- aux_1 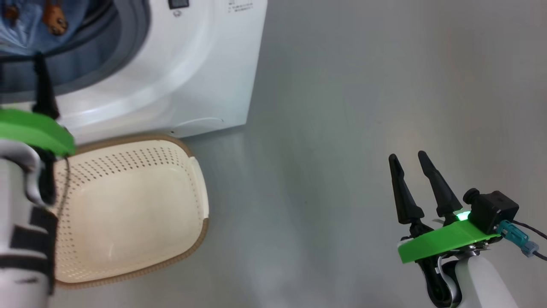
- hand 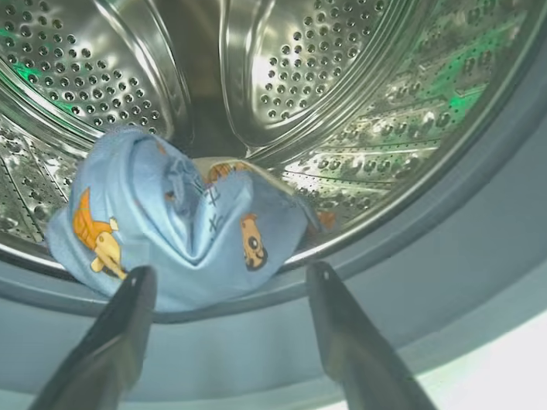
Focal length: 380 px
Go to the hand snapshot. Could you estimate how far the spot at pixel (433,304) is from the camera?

15.4 centimeters or so.

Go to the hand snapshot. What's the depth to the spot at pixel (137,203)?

It's about 14.6 centimeters away.

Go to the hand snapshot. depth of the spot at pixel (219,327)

It's about 17.8 centimeters away.

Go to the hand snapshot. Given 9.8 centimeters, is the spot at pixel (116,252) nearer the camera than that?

no

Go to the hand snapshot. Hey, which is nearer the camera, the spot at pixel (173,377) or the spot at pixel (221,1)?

The closer one is the spot at pixel (173,377).

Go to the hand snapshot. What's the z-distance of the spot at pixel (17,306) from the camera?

Maybe 15.5 centimeters.

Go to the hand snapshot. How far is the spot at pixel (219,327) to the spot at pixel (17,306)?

Best guess: 8.9 centimeters.

